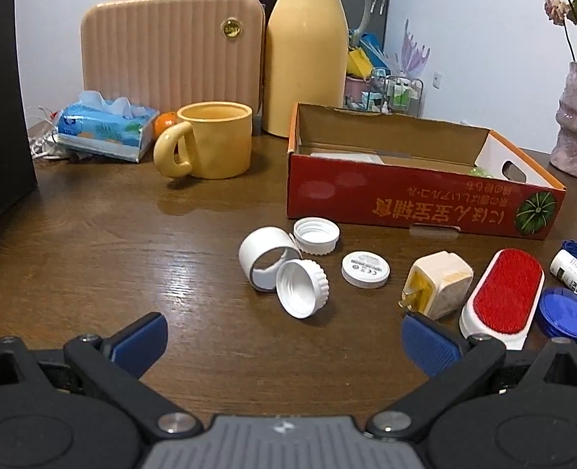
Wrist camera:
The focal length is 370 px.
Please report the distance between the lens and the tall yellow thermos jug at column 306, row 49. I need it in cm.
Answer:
51.1
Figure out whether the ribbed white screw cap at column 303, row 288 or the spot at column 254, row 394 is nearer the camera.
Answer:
spot at column 254, row 394
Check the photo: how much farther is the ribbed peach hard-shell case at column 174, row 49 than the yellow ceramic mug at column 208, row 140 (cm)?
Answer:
8.2
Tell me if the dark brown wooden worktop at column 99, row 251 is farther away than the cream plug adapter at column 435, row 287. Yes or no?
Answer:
yes
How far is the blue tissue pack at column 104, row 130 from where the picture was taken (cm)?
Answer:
43.9
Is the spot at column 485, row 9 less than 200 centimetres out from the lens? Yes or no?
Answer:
yes
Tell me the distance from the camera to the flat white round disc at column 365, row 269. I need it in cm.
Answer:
29.6
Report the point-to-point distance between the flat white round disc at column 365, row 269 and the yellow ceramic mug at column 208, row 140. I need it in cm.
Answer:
23.6
